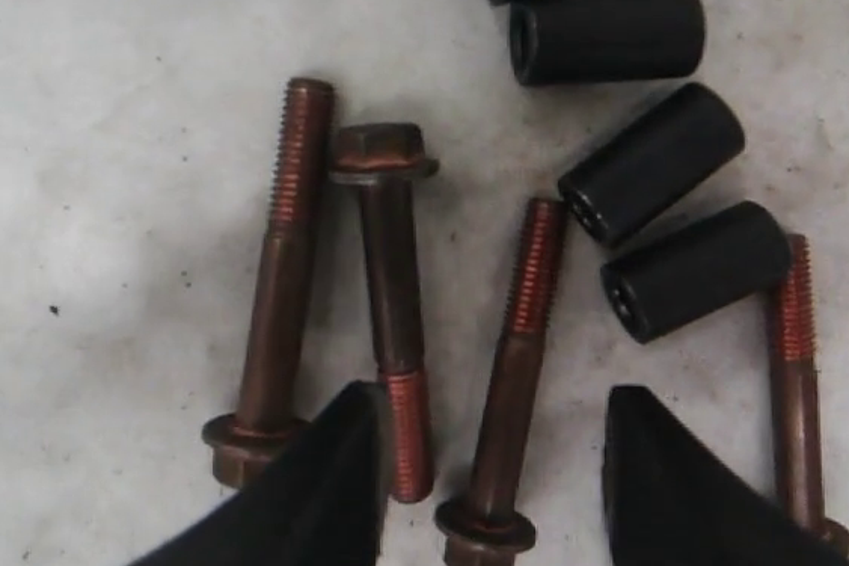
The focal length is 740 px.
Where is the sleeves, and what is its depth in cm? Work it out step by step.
Pixel: (653, 163)
Endpoints: (579, 220), (726, 106)
Span in the image = sqrt((726 - 579)**2 + (220 - 106)**2) = 186 px
True span ~ 3.3 cm
Distance = focal length * true span / span in the image = 740 * 3.3 / 186 = 13.1 cm
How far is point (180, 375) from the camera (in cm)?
13.5
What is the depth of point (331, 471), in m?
0.09
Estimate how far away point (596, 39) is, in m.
0.13
